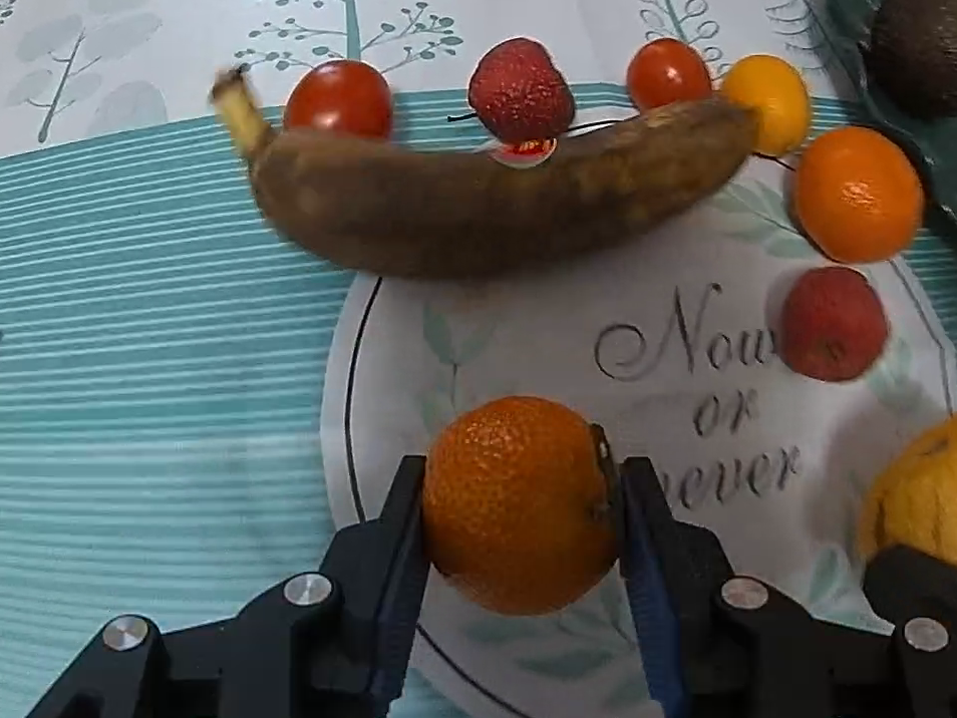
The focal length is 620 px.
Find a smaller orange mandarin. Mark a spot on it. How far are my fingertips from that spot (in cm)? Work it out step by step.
Where the fingertips would meet: at (514, 481), depth ~ 13.1 cm
Smaller orange mandarin: at (514, 502), depth ~ 9.5 cm
Ahead = object depth - fingertip depth = 9.5 - 13.1 = -3.6 cm
Right of the fingertips ~ 0.0 cm
Down from the fingertips ~ -0.6 cm
Straight-line distance = sqrt(ahead**2 + right**2 + down**2) = sqrt((-3.6)**2 + 0.0**2 + (-0.6)**2) = 3.6 cm
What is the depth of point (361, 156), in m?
0.14
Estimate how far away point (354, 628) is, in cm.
7.4
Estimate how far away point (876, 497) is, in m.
0.12
